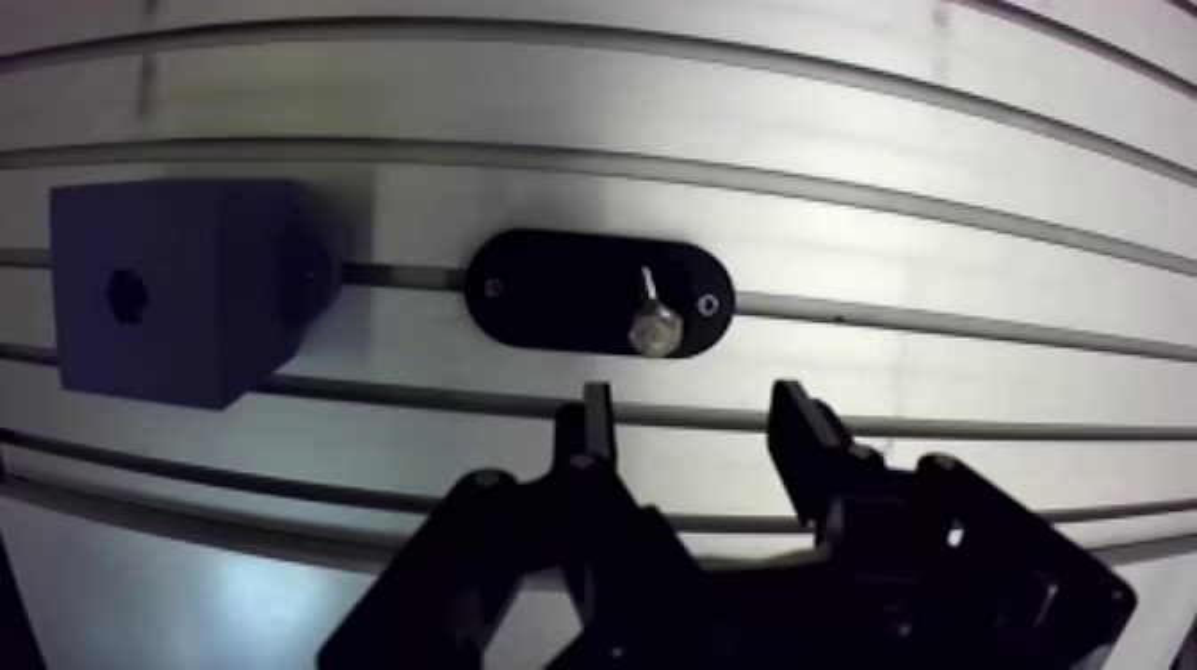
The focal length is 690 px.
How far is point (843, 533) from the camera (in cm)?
10.5
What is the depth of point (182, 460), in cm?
28.4
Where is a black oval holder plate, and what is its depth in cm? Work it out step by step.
Location: (597, 294)
Edge pixels: (461, 283), (737, 304)
Span in the image = √((737 - 461)² + (304 - 283)²) = 277 px
Real span ≈ 10.6 cm
Depth = focal length · real span / span in the image = 690 · 10.6 / 277 = 26.4 cm
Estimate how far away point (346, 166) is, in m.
0.255
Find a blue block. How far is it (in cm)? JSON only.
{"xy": [168, 285], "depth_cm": 19.4}
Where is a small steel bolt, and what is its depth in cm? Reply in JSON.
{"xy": [654, 325], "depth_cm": 21.7}
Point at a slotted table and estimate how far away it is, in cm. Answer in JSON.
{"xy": [925, 214], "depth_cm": 26.8}
